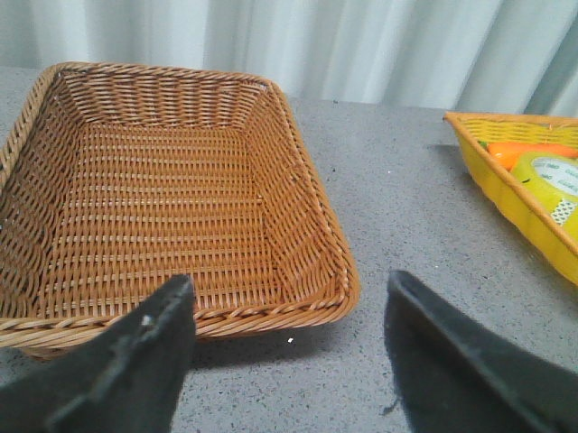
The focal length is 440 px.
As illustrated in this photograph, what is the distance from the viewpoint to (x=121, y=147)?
0.441m

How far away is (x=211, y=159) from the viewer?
45.6 cm

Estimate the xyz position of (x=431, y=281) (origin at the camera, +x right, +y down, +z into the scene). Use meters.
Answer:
(0.126, 0.074, 0.397)

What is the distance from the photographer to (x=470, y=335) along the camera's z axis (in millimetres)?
80

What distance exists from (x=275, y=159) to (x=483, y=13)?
43.9 centimetres

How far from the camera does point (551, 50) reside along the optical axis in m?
0.710

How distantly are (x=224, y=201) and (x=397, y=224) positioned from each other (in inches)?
6.99

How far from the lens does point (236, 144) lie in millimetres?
485

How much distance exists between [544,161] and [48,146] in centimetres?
49.9

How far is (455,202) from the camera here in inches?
19.83

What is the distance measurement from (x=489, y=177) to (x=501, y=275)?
12.0 centimetres

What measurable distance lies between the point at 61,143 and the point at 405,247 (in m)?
0.329

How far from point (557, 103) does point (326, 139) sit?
0.493m

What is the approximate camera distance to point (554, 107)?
0.800 metres

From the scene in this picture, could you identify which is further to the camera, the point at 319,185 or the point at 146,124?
the point at 146,124

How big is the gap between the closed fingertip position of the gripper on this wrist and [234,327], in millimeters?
141

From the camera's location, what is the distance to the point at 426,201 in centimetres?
49.4

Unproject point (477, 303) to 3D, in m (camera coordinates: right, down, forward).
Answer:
(0.162, 0.091, 0.387)

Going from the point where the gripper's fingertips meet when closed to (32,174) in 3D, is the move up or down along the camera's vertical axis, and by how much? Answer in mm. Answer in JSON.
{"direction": "up", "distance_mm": 51}

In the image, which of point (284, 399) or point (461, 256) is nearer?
point (284, 399)

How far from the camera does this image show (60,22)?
0.564 metres

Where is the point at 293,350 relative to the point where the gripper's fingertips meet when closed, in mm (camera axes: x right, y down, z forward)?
(3, 74, 199)

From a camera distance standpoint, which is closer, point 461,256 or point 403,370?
point 403,370

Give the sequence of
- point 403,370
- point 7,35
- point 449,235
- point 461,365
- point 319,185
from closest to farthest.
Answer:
1. point 461,365
2. point 403,370
3. point 319,185
4. point 449,235
5. point 7,35

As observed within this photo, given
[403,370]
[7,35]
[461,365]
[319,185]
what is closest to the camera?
[461,365]

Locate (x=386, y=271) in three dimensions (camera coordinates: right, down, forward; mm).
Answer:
(87, 66, 397)

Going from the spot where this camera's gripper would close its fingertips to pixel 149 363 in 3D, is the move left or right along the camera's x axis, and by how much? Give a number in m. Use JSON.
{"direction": "left", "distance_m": 0.025}
